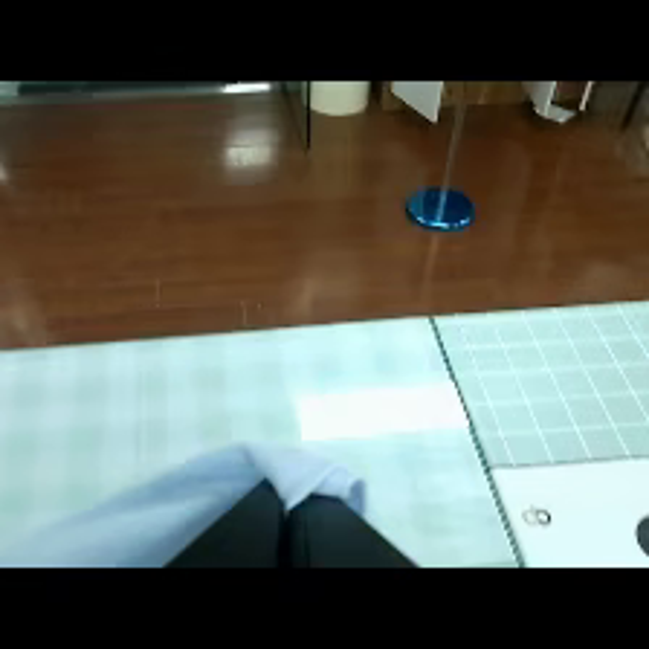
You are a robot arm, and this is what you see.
From the camera's viewpoint, the farther of the surface at 554,522 and the surface at 331,531 is the surface at 554,522.
The range from the camera to the surface at 496,444 is 32.2 in.
Between the surface at 615,311 and the surface at 91,459, the one that lies farther from the camera is the surface at 615,311.
The camera is separated from the surface at 525,421 by 33.2 in.
